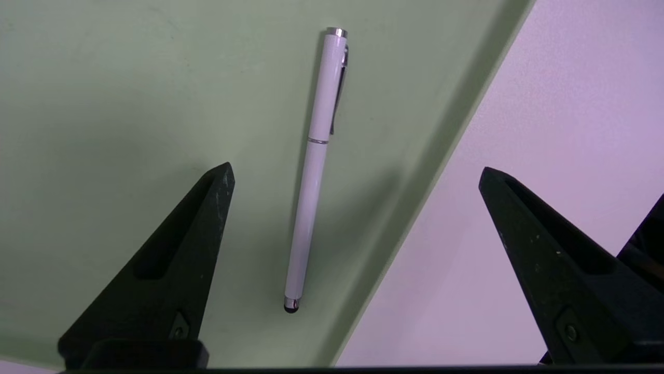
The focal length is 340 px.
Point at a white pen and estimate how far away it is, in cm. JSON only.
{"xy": [335, 47], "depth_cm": 13.6}
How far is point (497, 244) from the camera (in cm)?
18.7
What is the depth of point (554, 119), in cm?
16.8
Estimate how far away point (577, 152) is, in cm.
17.6
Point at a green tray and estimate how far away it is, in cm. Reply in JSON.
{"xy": [157, 90], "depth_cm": 13.9}
